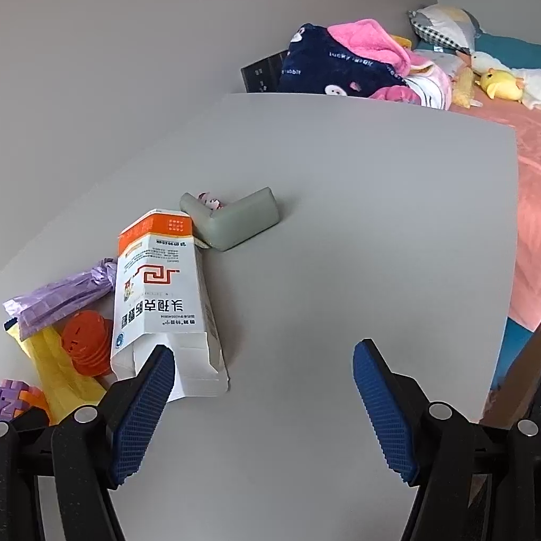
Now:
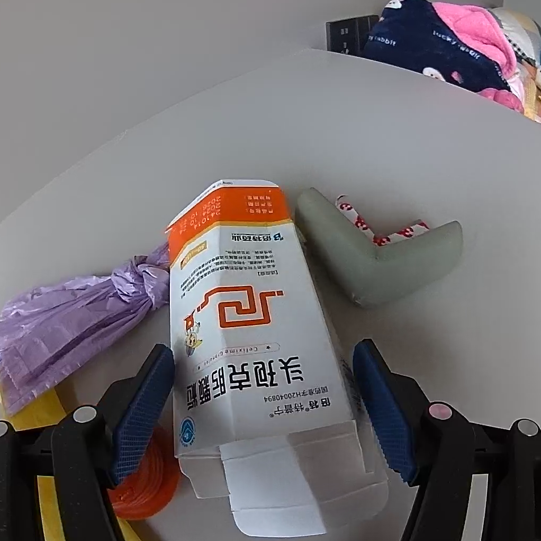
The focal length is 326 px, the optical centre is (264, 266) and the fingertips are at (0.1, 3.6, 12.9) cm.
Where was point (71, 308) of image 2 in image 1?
[67, 287]
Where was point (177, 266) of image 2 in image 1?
[123, 256]
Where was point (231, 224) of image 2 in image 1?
[157, 234]
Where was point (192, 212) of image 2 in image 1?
[136, 226]
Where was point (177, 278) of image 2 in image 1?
[122, 262]
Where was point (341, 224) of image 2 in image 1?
[196, 206]
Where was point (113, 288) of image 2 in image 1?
[91, 277]
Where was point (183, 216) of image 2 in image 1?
[130, 228]
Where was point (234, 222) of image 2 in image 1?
[159, 233]
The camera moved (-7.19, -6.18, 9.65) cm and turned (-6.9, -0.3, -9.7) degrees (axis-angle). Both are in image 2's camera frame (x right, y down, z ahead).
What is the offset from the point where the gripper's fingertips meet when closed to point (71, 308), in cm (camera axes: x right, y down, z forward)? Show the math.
Match in image 1: (67, 287)
Lens distortion: too large to triangulate
Estimated depth ~ 13.7 cm
Right of the camera ~ -9.4 cm
Down from the camera ~ 2.0 cm
Offset = (right, down, depth) - fingertips = (-9.4, 2.0, 13.7) - (0.1, 3.6, 12.9) = (-9.5, -1.6, 0.8) cm
Between the fingers? no
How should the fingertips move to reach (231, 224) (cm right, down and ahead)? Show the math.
Match in image 1: (157, 234)
Lens distortion: too large to triangulate
Estimated depth ~ 13.6 cm
Right of the camera = (x - centre x) * depth / focal length = (231 - 264) * 13.6 / 326 = -1.4 cm
Down from the camera = (y - centre y) * depth / focal length = (224 - 266) * 13.6 / 326 = -1.8 cm
Offset = (right, down, depth) - fingertips = (-1.4, -1.8, 13.6) - (0.1, 3.6, 12.9) = (-1.5, -5.4, 0.7) cm
Between the fingers? no
